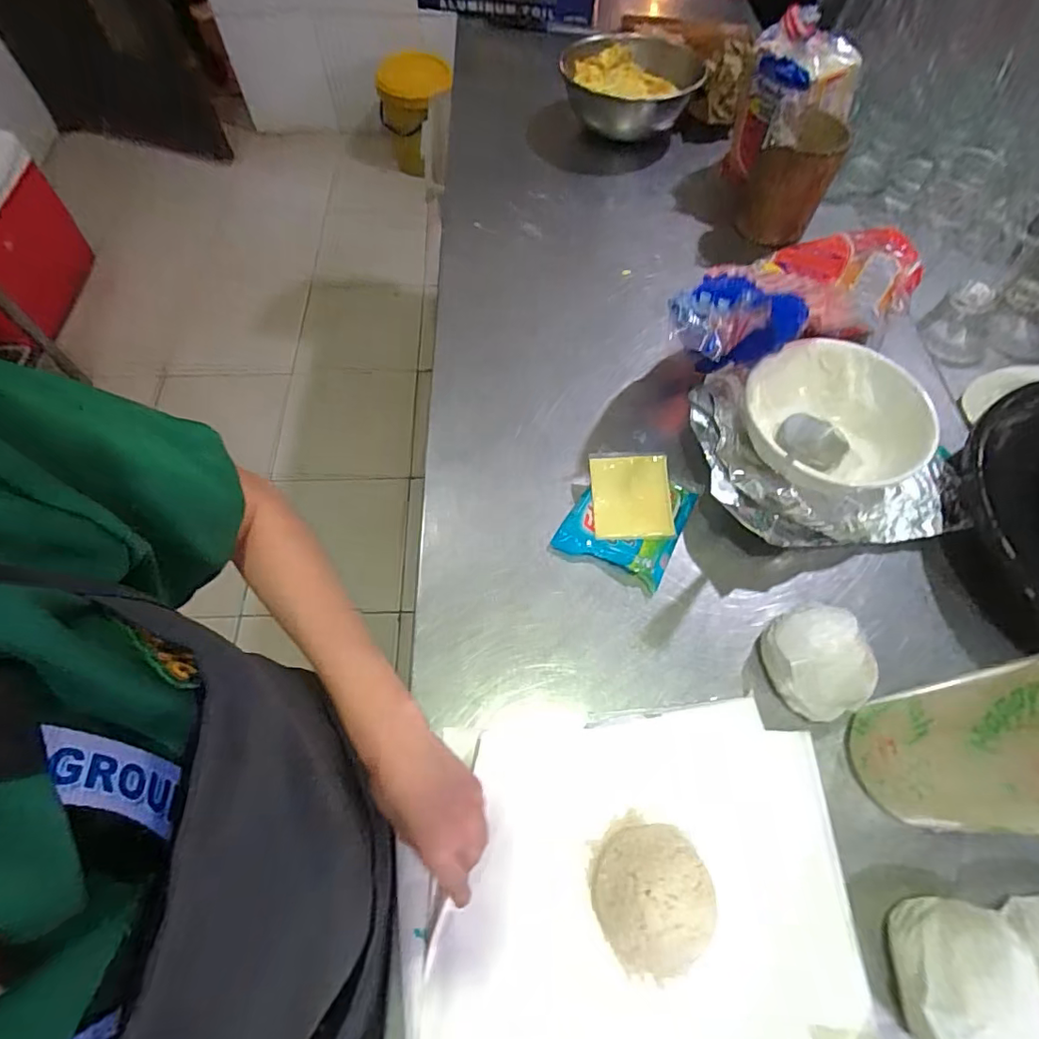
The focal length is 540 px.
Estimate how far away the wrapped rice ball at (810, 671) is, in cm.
45.2
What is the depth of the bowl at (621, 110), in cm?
86.0
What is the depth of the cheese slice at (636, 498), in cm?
52.7
